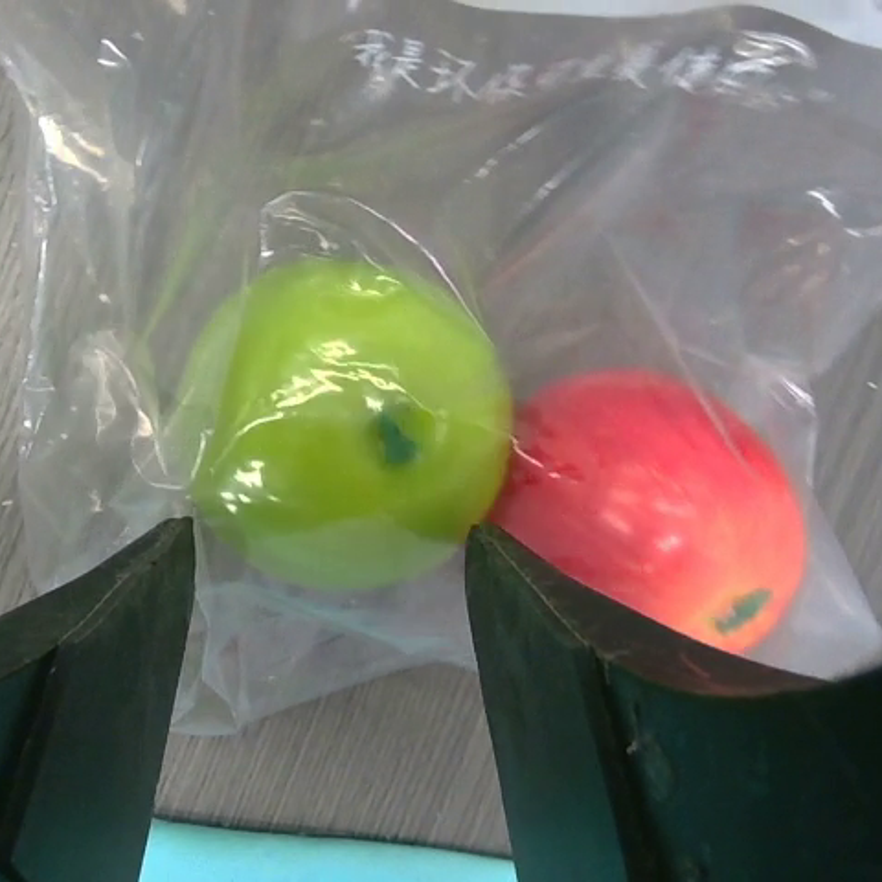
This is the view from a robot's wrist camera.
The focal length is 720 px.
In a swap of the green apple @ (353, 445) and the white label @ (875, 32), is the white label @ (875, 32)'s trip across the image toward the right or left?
left

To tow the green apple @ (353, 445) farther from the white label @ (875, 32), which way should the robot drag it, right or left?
left

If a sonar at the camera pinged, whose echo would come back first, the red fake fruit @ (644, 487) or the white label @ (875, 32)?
the red fake fruit

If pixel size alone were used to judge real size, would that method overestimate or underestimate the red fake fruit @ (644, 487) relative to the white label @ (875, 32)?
overestimate

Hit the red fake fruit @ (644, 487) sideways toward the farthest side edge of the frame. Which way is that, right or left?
left

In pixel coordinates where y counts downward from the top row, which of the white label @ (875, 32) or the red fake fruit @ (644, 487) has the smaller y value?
the white label

